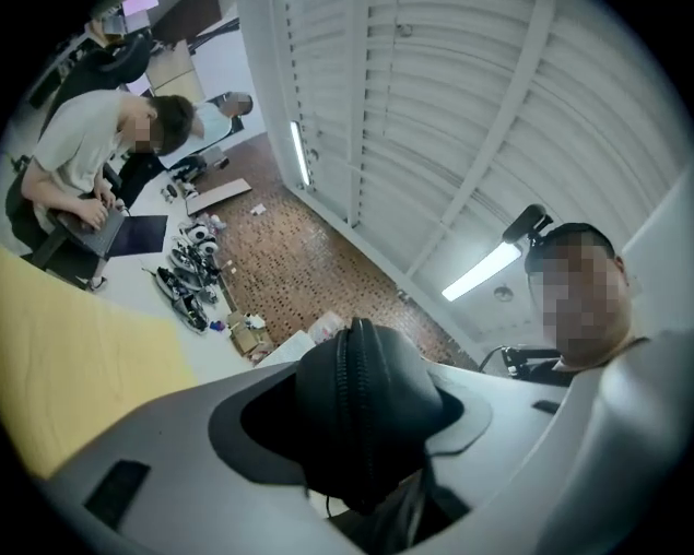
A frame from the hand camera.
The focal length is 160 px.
Q1. I wonder if the spot at (263, 323) is further away from the camera than the spot at (313, 258). (Y/N)
A1. N

Q2. I wonder if the spot at (384, 263) is further away from the camera than the spot at (386, 131). (Y/N)
A2. Y

Q3. I wonder if the spot at (459, 349) is further away from the camera than the spot at (256, 258). (Y/N)
A3. N

Q4. Tell me how far into the scene the spot at (286, 284) sits, measured from the camera. I need it in m. A rough figure will do. Number only.
A4. 2.8

Q5. I'm wondering how far the spot at (263, 323) is from the spot at (286, 284). I need it in m. A rough figure will do. Number only.
A5. 0.8

